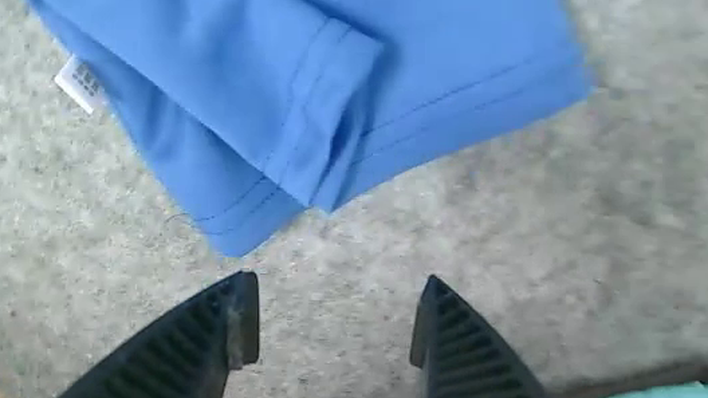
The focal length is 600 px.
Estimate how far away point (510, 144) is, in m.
0.202
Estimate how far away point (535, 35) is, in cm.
18.6
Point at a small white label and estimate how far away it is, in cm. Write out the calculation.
Pixel: (79, 83)
Edge pixels: (63, 67), (102, 106)
Span in the image = sqrt((102 - 63)^2 + (106 - 67)^2) = 55 px
Actual span ≈ 1.7 cm
Depth = focal length * actual span / span in the image = 600 * 1.7 / 55 = 18.5 cm
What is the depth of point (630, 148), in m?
0.201
